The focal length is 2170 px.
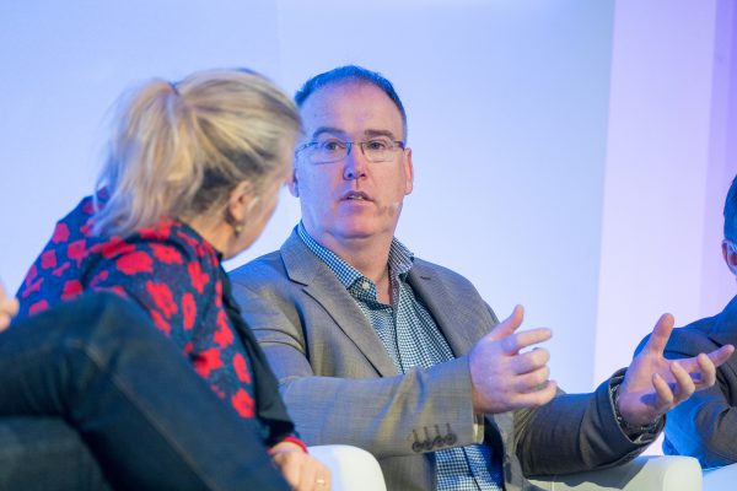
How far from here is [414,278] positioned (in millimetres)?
5332

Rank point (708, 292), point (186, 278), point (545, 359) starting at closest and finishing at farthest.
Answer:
point (186, 278) < point (545, 359) < point (708, 292)

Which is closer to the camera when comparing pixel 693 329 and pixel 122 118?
pixel 122 118

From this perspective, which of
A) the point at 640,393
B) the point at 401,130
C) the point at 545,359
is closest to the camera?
the point at 545,359

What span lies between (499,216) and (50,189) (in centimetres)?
251

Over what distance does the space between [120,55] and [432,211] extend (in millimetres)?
1860

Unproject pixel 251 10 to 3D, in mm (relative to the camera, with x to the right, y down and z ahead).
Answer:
(-335, -672, 6203)

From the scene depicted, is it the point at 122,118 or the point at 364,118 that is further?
the point at 364,118

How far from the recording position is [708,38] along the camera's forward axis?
330 inches

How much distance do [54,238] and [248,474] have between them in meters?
0.74

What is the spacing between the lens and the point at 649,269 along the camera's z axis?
8125 mm

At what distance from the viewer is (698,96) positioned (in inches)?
328

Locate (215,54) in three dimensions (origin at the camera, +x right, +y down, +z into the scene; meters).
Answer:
(-0.42, -0.53, 6.00)

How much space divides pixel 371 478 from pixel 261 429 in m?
0.45

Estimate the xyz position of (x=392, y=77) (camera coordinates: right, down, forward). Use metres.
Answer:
(0.08, -0.55, 7.09)

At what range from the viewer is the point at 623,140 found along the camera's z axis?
315 inches

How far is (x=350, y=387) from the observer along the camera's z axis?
4.14 m

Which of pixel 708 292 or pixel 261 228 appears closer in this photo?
pixel 261 228

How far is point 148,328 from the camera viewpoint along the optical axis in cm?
240

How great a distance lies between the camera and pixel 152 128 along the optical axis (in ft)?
9.70

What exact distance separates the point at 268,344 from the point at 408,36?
2.85 metres

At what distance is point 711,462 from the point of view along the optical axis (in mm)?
5109

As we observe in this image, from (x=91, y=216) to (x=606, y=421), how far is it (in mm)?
1974
